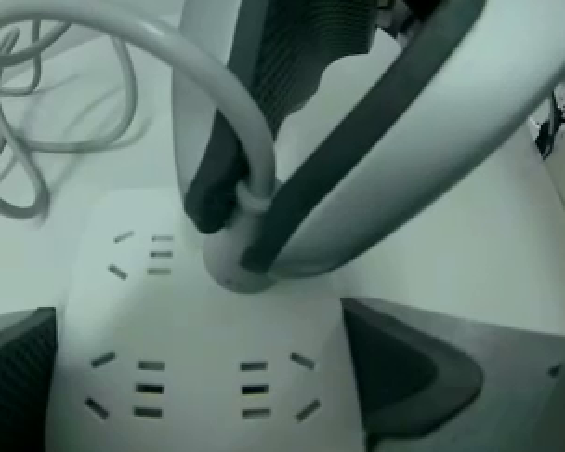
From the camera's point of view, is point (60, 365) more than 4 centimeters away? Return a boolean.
True
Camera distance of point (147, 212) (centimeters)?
9.8 centimeters
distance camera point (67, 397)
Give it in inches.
2.4 inches
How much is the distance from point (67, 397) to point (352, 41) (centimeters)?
14.3 centimeters
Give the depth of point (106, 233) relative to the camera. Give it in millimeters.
90 millimeters
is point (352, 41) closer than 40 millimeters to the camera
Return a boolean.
False
